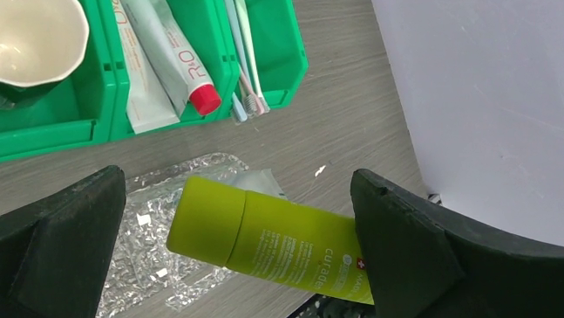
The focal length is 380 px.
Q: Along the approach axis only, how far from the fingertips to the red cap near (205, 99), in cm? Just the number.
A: 17.7
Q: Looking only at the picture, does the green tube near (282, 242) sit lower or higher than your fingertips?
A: lower
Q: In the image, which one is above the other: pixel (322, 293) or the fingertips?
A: the fingertips
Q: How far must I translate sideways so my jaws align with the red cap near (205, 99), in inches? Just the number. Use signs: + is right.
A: -1.3
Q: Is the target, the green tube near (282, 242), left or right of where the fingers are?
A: right
